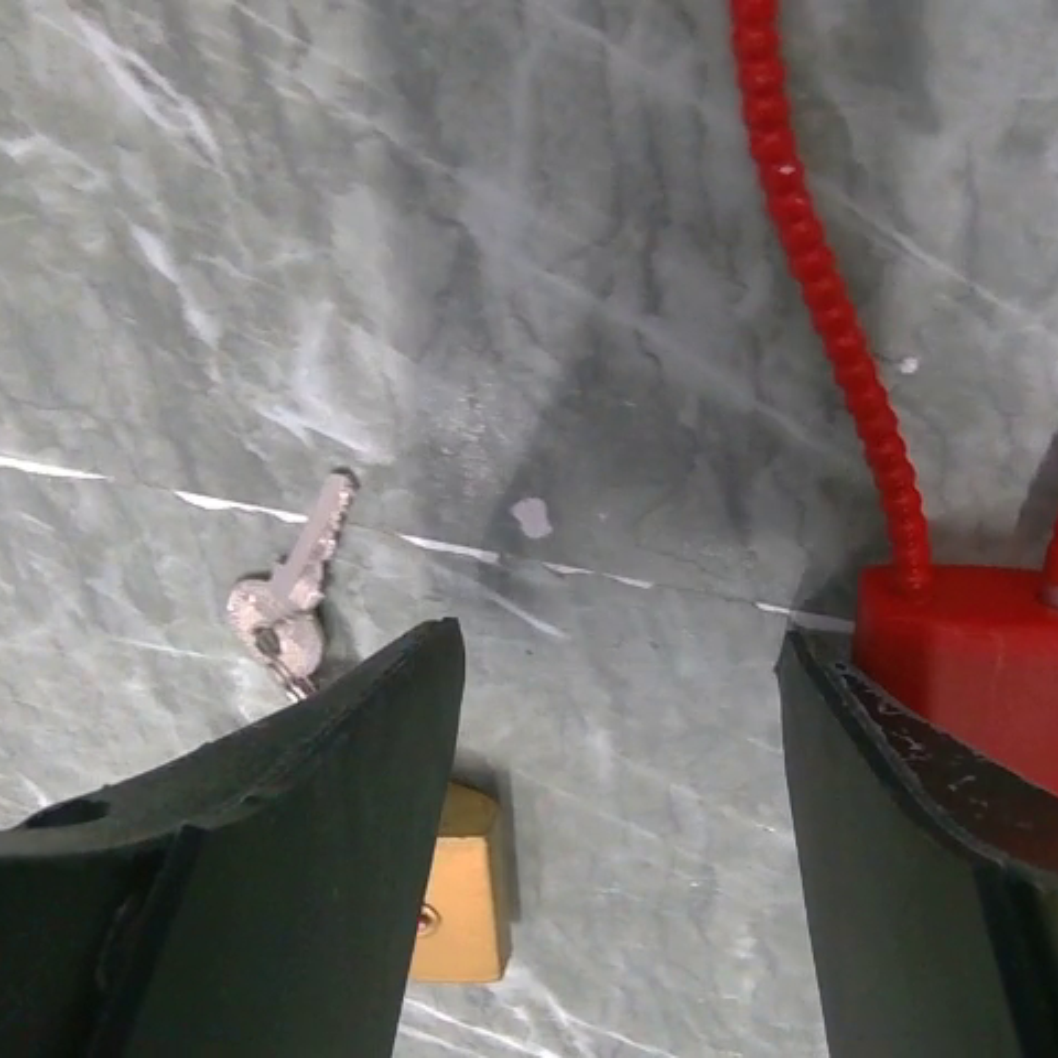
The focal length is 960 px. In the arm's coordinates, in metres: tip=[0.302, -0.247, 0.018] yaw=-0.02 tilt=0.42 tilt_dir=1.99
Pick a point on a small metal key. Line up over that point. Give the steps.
Small metal key: at (270, 600)
Spot straight below the gripper: (631, 622)
Error right in the image ≈ -0.063 m
Error up in the image ≈ -0.002 m
Image right, in the arm's axes = (cos(yaw), sin(yaw)) = (cos(-0.02), sin(-0.02)) = (1.000, -0.020)
Image up, in the arm's axes = (-sin(yaw), cos(yaw)) = (0.020, 1.000)
Move = error right × image right + error up × image up = -0.063 × (1.000, -0.020) + (-0.002) × (0.020, 1.000) = (-0.063, -0.001) m
Target = tip + move = (0.302, -0.247) + (-0.063, -0.001) = (0.239, -0.248) m
Distance to move = √((-0.063)² + (-0.001)²) = 0.063 m
Lined up to begin with (within 0.02 m)? 0.063 ≥ 0.02, so no
